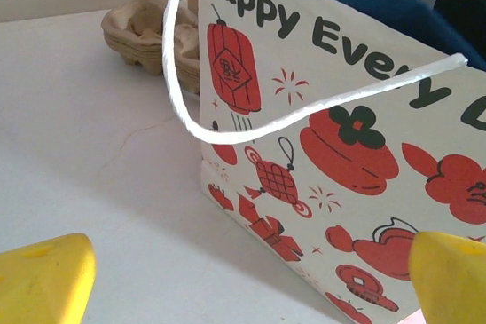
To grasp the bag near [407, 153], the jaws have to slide right.
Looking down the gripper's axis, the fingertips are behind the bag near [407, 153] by 72mm.
